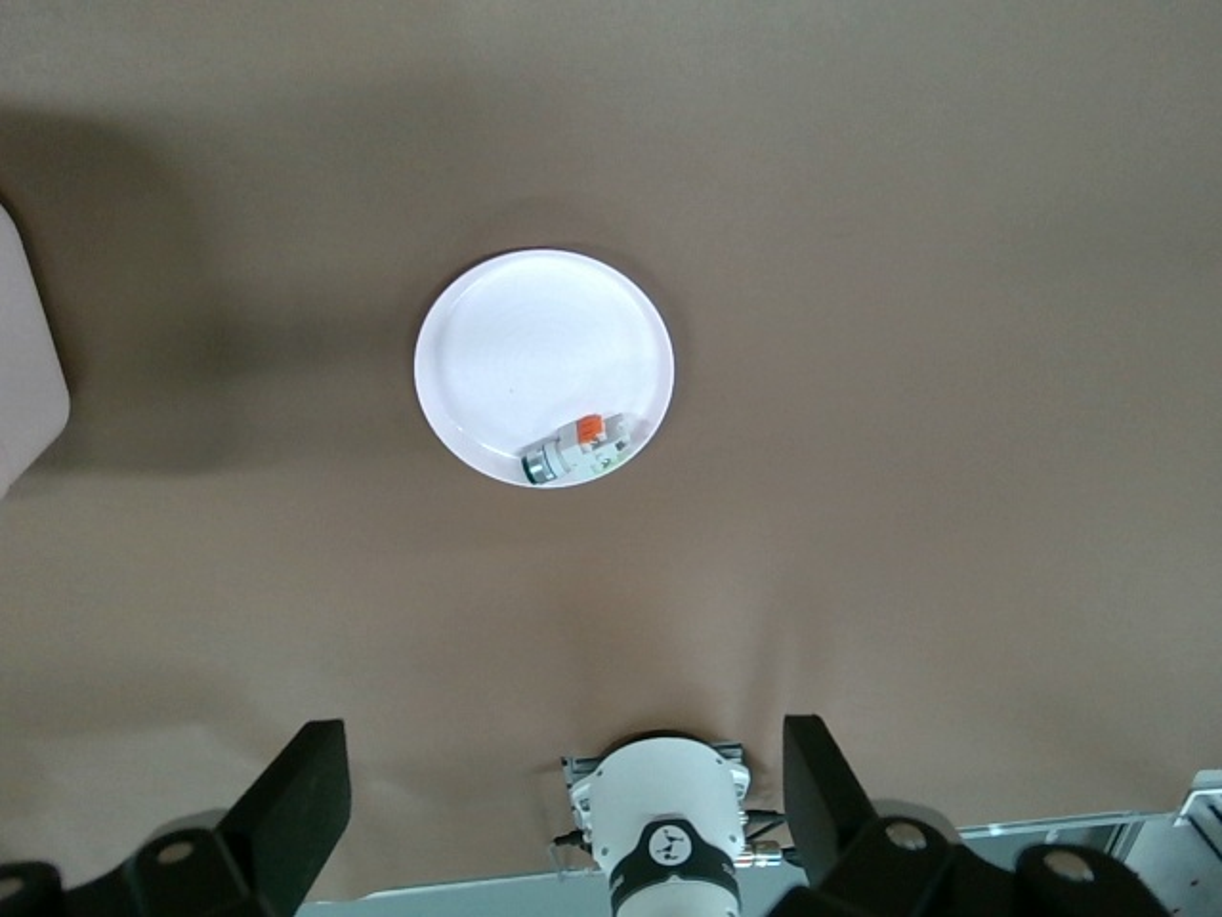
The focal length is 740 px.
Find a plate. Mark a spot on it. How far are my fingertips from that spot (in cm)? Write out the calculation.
Where the fingertips would meet: pixel (566, 730), depth ≈ 16.4 cm
Plate: pixel (541, 339), depth ≈ 52.9 cm
Ahead = object depth - fingertip depth = 52.9 - 16.4 = 36.5 cm
Right of the fingertips ≈ -4.2 cm
Down from the fingertips ≈ -14.7 cm
Straight-line distance = sqrt(ahead^2 + right^2 + down^2) = sqrt(36.5^2 + (-4.2)^2 + (-14.7)^2) = 39.6 cm
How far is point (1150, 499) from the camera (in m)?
0.641
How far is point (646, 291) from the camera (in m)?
0.521
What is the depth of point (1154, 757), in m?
0.828
